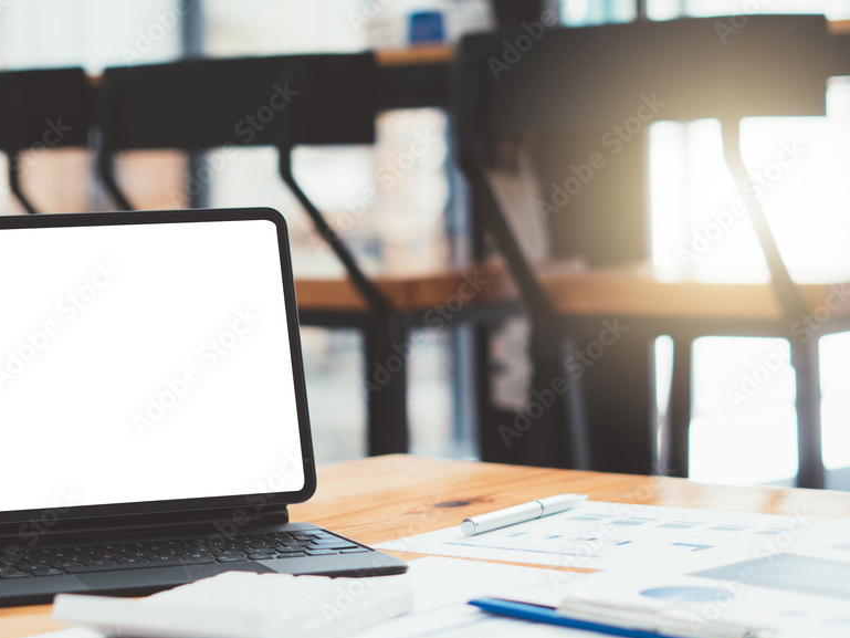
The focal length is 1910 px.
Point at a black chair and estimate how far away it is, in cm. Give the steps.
Location: (649, 92)
Opposite edges: (599, 29), (798, 483)
Apparent size = sqrt((798 - 599)**2 + (483 - 29)**2) = 496 px
Physical size ~ 58.2 cm
Distance from the camera = focal length * physical size / apparent size = 1910 * 58.2 / 496 = 224.1 cm
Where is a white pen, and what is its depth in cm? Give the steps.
Location: (521, 513)
Opposite edges: (462, 529), (588, 497)
Apparent size = sqrt((588 - 462)**2 + (529 - 497)**2) = 130 px
Physical size ~ 8.8 cm
Distance from the camera = focal length * physical size / apparent size = 1910 * 8.8 / 130 = 129.3 cm
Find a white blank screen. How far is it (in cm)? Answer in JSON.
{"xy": [92, 366], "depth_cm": 125.2}
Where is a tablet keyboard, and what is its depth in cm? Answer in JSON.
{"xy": [132, 556], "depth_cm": 117.0}
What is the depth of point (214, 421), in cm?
126.5
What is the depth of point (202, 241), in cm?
129.1
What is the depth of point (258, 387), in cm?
128.1
